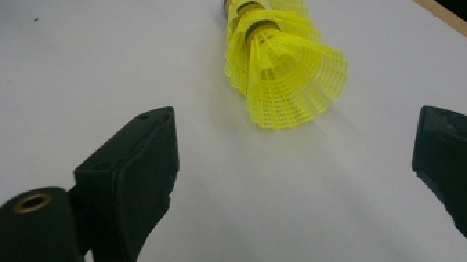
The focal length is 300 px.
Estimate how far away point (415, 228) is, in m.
0.174
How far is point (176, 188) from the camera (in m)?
0.156
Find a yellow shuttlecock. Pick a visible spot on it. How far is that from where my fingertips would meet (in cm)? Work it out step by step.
Where the fingertips would meet: at (292, 125), depth ≈ 11.2 cm
Yellow shuttlecock: at (285, 69), depth ≈ 21.2 cm
Forward = object depth - fingertip depth = 21.2 - 11.2 = 10.0 cm
Right of the fingertips ≈ 0.3 cm
Down from the fingertips ≈ -3.2 cm
Total distance = sqrt(forward^2 + right^2 + down^2) = sqrt(10.0^2 + 0.3^2 + (-3.2)^2) = 10.5 cm
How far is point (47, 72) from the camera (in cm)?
18.2
